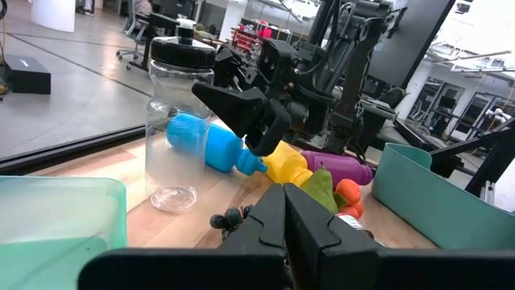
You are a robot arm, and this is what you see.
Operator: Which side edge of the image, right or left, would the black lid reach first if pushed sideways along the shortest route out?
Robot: left
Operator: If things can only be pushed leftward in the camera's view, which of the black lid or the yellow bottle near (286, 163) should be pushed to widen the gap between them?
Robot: the black lid
